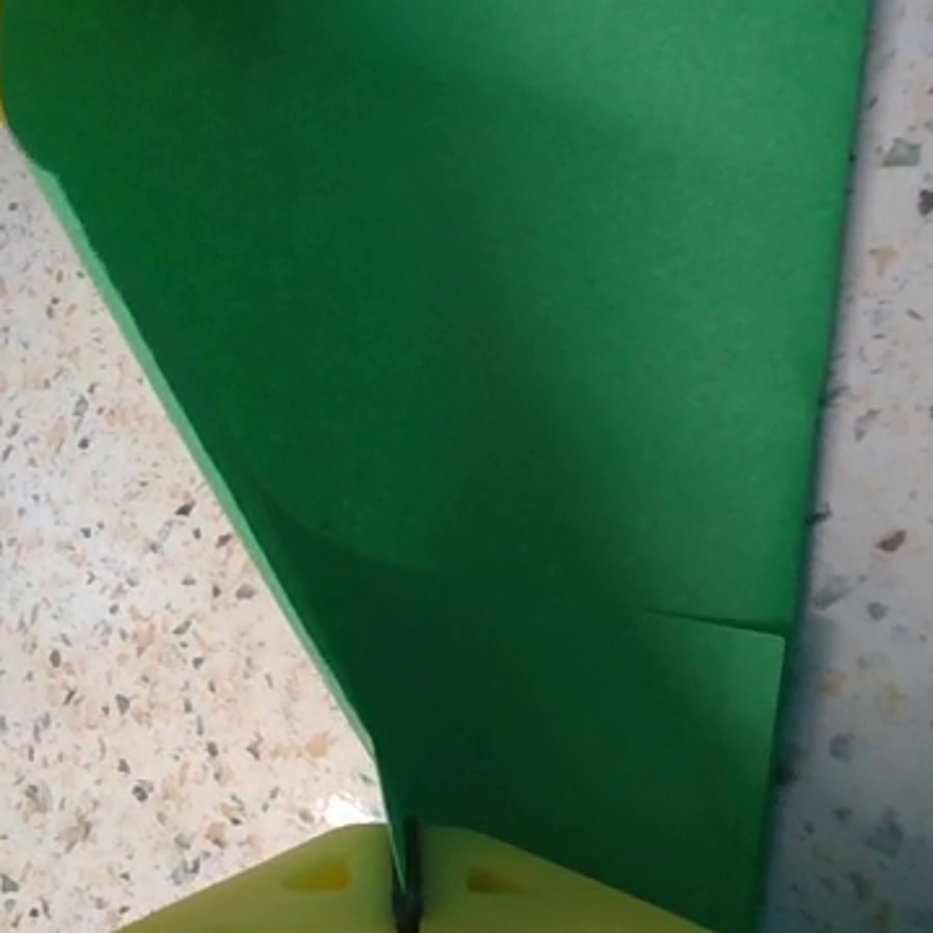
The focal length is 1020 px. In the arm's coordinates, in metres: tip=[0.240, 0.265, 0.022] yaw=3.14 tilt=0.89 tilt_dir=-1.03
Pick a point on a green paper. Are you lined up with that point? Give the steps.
Green paper: pixel (448, 188)
Going straight down, the gripper lands at: (490, 870)
Error right in the picture ≈ 0.004 m
Error up in the picture ≈ 0.073 m
Picture right, in the arm's axes = (cos(yaw), sin(yaw)) = (cos(3.14), sin(3.14)) = (-1.000, 0.002)
Picture up, in the arm's axes = (-sin(yaw), cos(yaw)) = (-0.002, -1.000)
Move = error right × picture right + error up × picture up = 0.004 × (-1.000, 0.002) + 0.073 × (-0.002, -1.000) = (-0.004, -0.073) m
Goal = tip + move = (0.240, 0.265) + (-0.004, -0.073) = (0.236, 0.192) m
Length of the move = √((-0.004)² + (-0.073)²) = 0.073 m
Lined up (within 0.02 m)? 0.073 ≥ 0.02, so no
